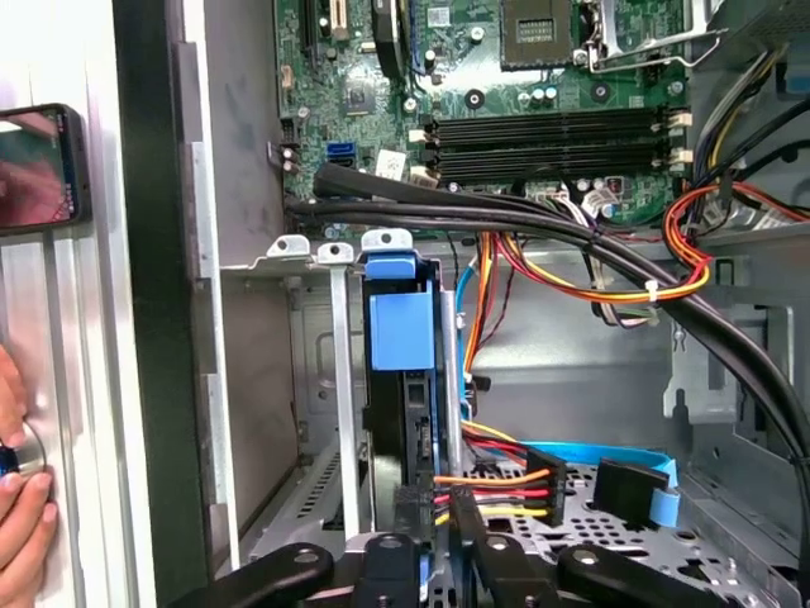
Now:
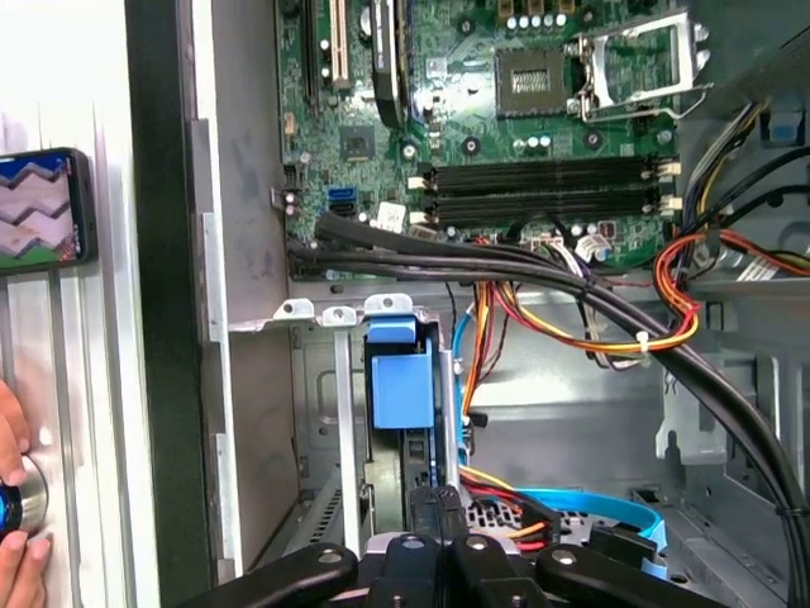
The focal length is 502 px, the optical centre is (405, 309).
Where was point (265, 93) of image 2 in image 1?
[260, 43]
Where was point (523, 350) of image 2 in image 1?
[527, 313]
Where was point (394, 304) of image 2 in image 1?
[392, 240]
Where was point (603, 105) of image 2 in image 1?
[611, 55]
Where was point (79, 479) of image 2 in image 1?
[77, 445]
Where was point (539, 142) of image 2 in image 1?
[545, 94]
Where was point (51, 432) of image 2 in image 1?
[47, 397]
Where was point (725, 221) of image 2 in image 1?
[738, 176]
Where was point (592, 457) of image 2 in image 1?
[597, 421]
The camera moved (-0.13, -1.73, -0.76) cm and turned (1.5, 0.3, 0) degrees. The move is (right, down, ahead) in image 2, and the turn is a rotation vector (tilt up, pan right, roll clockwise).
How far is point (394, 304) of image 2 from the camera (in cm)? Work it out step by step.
In image 1: (392, 240)
Lens distortion: small
With the camera's turn undone = (392, 240) rotated by (-1.5, -0.3, 0) degrees = (389, 253)
Parallax in y = 253 - 304 = -51 px
Pixels from centre = 253 - 309 = -56 px
Depth = (focal length * move down - pixels from centre * move ahead) / parallax = (502 * (-1.73) - (-56) * (-0.76)) / (-51) = (-868.46 - 42.56) / (-51) = -911.02 / (-51) = 17.9 cm
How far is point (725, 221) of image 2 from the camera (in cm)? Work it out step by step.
In image 1: (738, 176)
Lens distortion: small
With the camera's turn undone = (738, 176) rotated by (-1.5, -0.3, 0) degrees = (732, 190)
Parallax in y = 190 - 221 = -31 px
Pixels from centre = 190 - 309 = -119 px
Depth = (focal length * move down - pixels from centre * move ahead) / parallax = (502 * (-1.73) - (-119) * (-0.76)) / (-31) = (-868.46 - 90.44) / (-31) = -958.9 / (-31) = 30.9 cm
